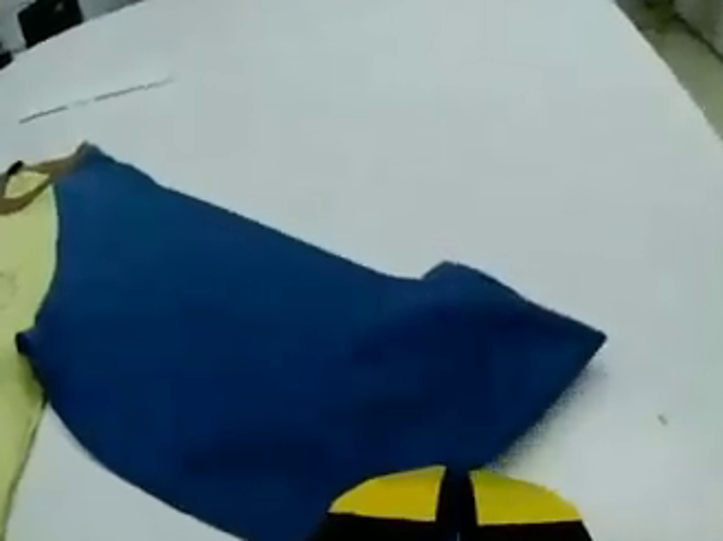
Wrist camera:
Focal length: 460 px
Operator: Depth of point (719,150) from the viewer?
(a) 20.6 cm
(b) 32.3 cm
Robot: a
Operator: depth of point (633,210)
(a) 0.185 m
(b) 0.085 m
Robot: a
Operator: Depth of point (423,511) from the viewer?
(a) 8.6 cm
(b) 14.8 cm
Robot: a
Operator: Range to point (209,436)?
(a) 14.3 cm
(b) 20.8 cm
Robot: a
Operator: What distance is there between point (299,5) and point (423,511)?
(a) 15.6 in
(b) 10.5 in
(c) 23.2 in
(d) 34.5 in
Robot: c
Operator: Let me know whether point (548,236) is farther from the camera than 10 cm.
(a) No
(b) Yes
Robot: b
